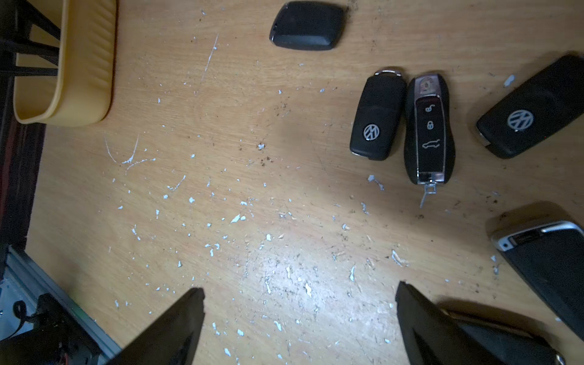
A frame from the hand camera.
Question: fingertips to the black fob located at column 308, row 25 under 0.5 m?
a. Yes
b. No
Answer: a

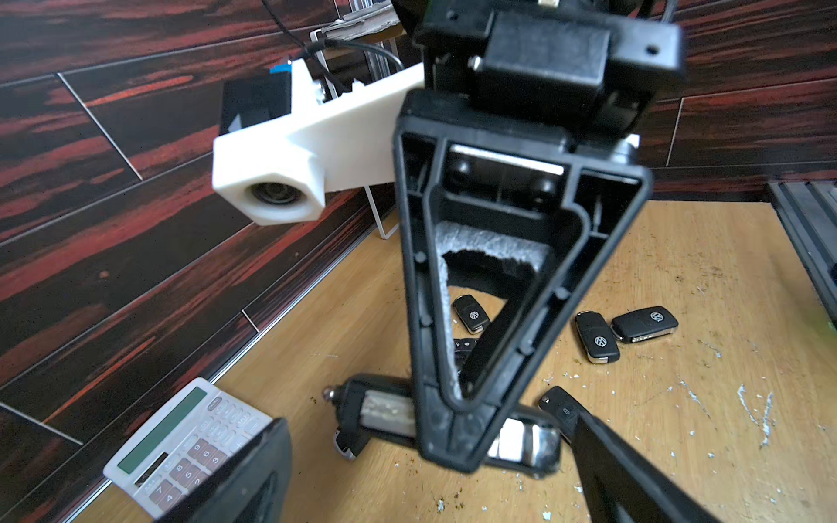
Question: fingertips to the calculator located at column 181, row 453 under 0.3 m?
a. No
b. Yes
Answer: a

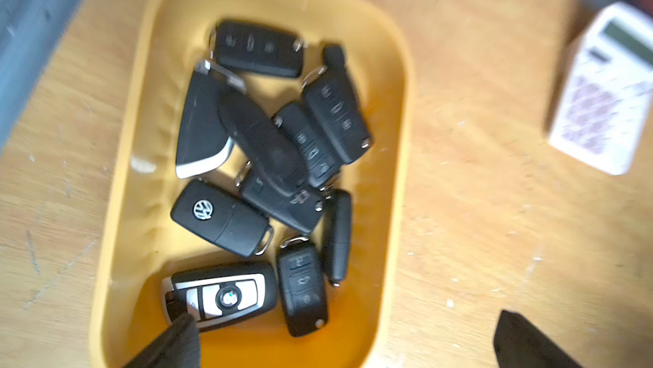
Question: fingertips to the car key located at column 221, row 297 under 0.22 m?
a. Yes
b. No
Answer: a

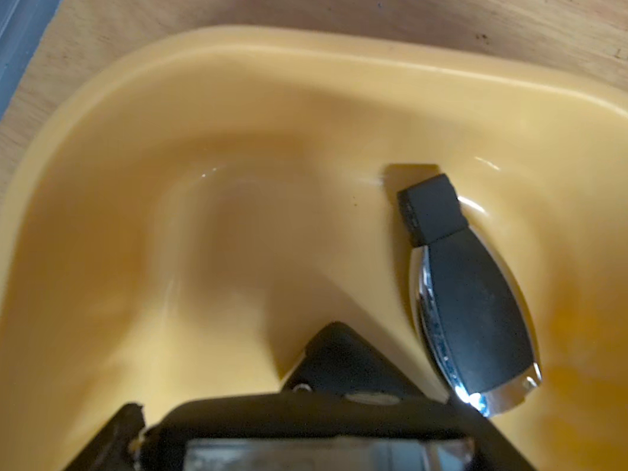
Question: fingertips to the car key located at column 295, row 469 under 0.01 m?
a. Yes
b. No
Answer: b

